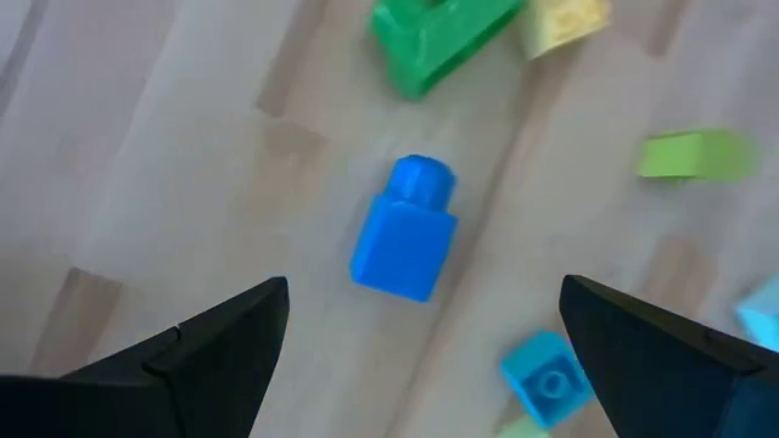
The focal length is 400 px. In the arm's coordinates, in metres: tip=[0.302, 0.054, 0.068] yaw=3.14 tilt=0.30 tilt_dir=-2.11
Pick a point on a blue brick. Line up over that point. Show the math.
Blue brick: at (405, 243)
Where the gripper would land: (398, 258)
Offset right in the picture: about 0.003 m
Offset up in the picture: about 0.006 m
Picture right, in the arm's axes = (cos(yaw), sin(yaw)) = (cos(3.14), sin(3.14)) = (-1.000, 0.002)
Picture up, in the arm's axes = (-sin(yaw), cos(yaw)) = (-0.002, -1.000)
Move = offset right * picture right + offset up * picture up = 0.003 * (-1.000, 0.002) + 0.006 * (-0.002, -1.000) = (-0.003, -0.006) m
Goal = tip + move = (0.302, 0.054) + (-0.003, -0.006) = (0.299, 0.048) m
Distance to move = sqrt((-0.003)^2 + (-0.006)^2) = 0.007 m
Lined up to begin with (within 0.02 m)? 0.007 < 0.02, so yes
